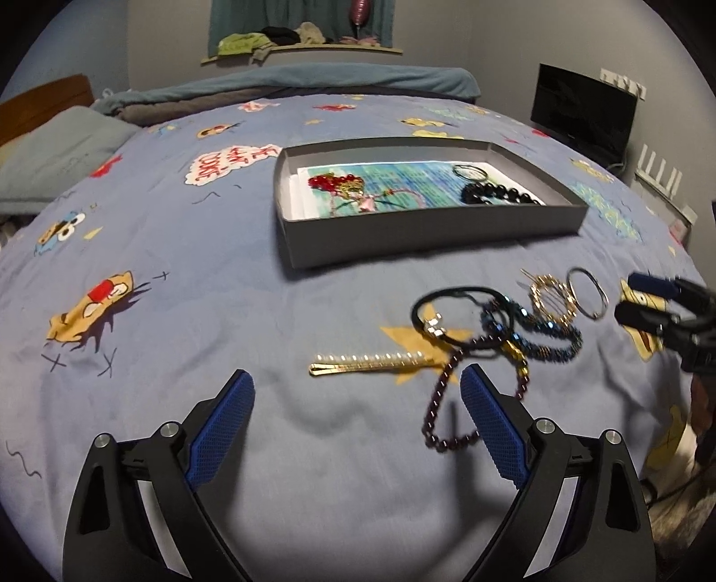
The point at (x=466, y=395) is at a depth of 105 mm.
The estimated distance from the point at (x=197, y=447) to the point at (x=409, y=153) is 358 mm.
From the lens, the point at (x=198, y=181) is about 291 mm away.
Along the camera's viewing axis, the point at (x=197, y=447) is 61 mm out.
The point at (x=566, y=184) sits 333 mm from the camera.
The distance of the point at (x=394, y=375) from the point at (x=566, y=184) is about 448 mm.
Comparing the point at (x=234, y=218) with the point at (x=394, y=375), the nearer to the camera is the point at (x=394, y=375).
